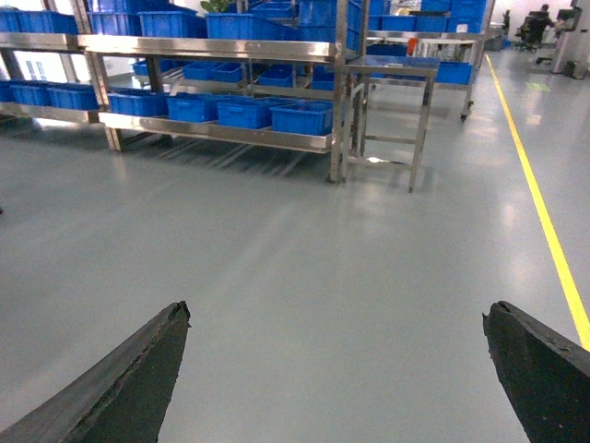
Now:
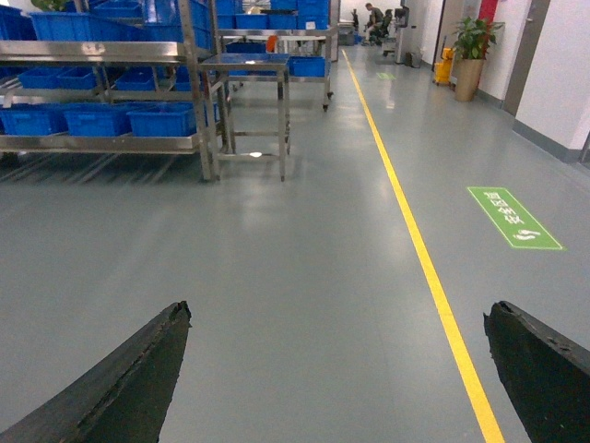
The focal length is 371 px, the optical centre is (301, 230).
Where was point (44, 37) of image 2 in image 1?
[214, 35]
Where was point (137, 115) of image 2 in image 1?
[279, 111]
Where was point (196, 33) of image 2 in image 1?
[347, 34]
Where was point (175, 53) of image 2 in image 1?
[326, 53]
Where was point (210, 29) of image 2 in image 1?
[359, 31]
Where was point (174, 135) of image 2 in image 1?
[310, 133]
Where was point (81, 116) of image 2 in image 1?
[231, 108]
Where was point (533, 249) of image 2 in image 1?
out of view
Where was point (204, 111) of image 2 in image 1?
[342, 112]
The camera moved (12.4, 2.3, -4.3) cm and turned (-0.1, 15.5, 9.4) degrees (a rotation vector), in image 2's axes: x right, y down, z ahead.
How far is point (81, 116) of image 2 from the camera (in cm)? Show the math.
Same point in image 1: (231, 108)
Lens distortion: small
Without the rotation = (231, 108) rotated by (0.1, -15.5, -9.4) degrees = (97, 118)
Disparity in x = 97 - 81 = 16 px
Pixels from centre = 97 - 301 = -204 px
Depth = (focal length * move right - pixels from centre * move ahead) / disparity = (371 * 12.4 - (-204) * (-4.3)) / 16 = (4600.4 - 877.2) / 16 = 3723.2 / 16 = 232.7 cm
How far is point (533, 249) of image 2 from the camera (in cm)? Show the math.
Same point in image 1: out of view, so can't triangulate
Depth by eye: about 192.8 cm
